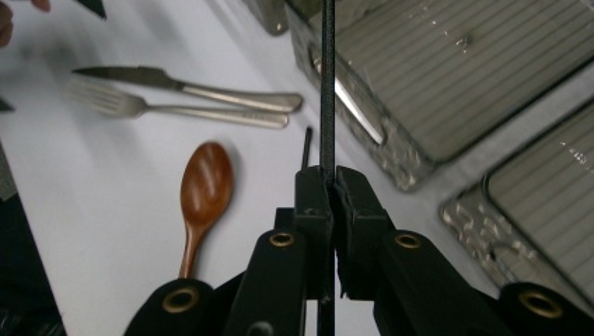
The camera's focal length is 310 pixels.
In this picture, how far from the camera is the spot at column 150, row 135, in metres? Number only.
0.268
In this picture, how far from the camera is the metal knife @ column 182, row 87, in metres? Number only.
0.274
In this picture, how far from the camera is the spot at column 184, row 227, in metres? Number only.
0.240
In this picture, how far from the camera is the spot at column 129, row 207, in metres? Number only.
0.251
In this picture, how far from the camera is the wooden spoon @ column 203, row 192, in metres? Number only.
0.230
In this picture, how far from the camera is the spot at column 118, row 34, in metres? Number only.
0.306
